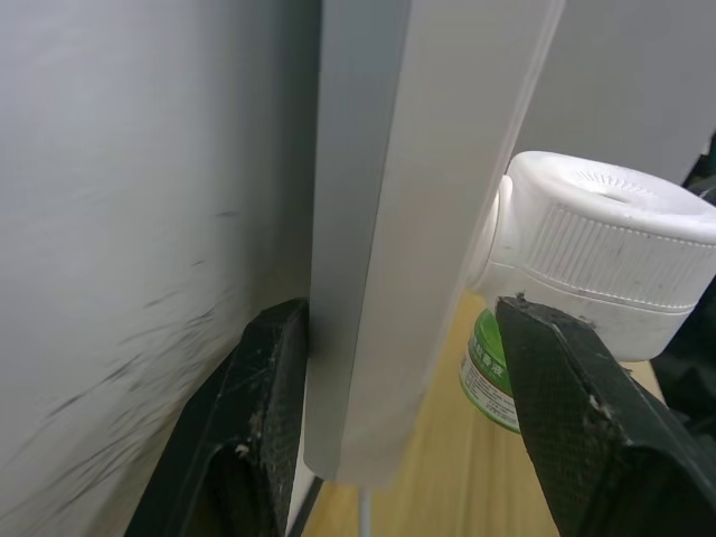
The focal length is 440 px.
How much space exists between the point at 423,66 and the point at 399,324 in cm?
4.7

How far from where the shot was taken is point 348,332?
0.09 meters

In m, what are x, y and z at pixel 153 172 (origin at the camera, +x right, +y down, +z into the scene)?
(-0.029, -0.013, 0.065)

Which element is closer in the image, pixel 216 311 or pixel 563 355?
pixel 563 355

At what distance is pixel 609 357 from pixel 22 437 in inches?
3.43

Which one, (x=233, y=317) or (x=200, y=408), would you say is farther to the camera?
(x=233, y=317)

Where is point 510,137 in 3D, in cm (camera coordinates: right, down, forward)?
(2.4, -2.0, 6.8)

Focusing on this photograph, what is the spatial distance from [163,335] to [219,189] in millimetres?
28

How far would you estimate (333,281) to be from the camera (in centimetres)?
8.4

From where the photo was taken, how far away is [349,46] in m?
0.06

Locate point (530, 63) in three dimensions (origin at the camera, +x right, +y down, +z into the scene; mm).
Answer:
(25, -28, 62)

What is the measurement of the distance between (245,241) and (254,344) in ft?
0.09

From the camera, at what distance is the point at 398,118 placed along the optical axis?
0.218 ft

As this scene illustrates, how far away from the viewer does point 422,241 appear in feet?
0.25

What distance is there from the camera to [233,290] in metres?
0.10

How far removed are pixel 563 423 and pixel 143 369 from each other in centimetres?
6.9

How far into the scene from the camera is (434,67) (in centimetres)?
6.2

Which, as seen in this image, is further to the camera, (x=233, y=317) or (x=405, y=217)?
(x=233, y=317)

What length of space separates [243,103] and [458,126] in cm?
3.7

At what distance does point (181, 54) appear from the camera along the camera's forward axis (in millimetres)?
63

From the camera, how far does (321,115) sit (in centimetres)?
6.8
